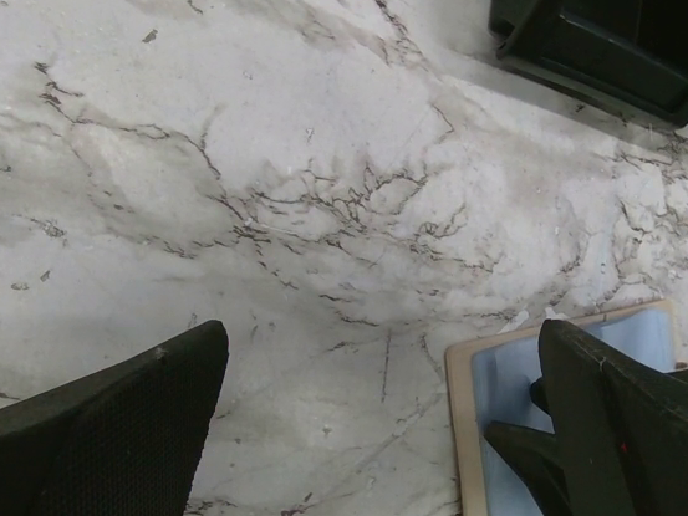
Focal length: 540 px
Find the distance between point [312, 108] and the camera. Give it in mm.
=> 221 millimetres
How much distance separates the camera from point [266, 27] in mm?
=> 213 millimetres
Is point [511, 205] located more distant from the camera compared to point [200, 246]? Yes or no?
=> Yes
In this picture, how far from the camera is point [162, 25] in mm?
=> 200 millimetres
